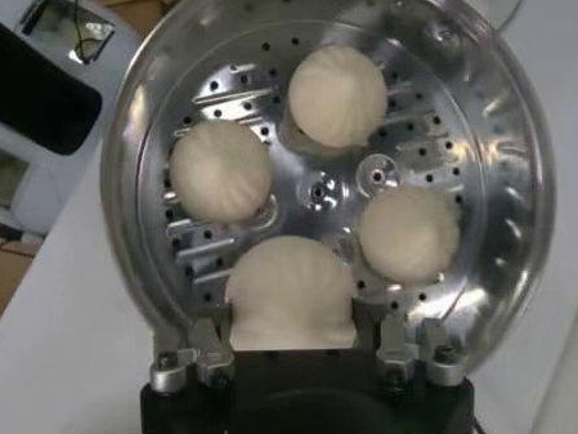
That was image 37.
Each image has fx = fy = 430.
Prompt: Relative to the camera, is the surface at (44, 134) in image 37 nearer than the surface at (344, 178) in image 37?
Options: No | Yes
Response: No

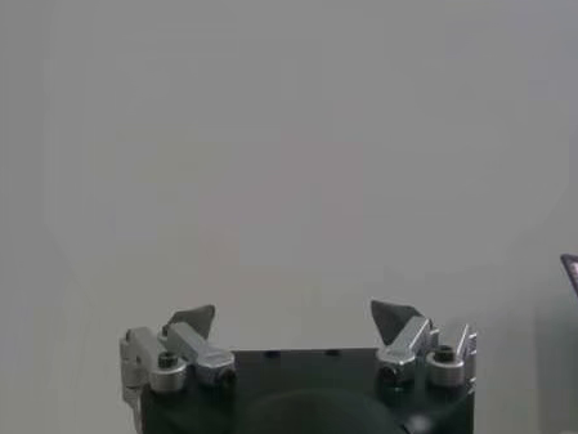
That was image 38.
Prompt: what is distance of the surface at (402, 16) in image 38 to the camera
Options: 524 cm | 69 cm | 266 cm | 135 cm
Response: 69 cm

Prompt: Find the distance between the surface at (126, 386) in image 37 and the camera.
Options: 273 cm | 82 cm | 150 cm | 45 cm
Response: 45 cm

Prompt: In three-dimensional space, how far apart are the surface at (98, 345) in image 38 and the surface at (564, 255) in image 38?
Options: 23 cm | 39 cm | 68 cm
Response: 68 cm

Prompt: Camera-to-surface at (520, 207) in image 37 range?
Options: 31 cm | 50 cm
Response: 31 cm

